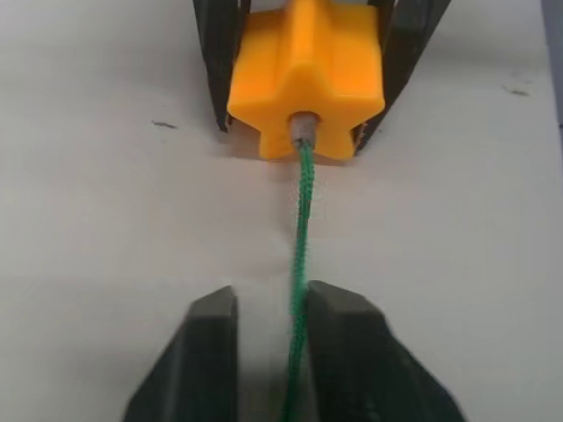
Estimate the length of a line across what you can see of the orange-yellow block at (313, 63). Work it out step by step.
Actual span ~ 3.3 cm
Edge pixels: (235, 62), (380, 65)
Apparent span = sqrt((380 - 235)**2 + (65 - 62)**2) = 145 px
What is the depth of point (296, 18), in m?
0.101
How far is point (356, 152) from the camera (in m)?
0.119
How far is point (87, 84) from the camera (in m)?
0.132
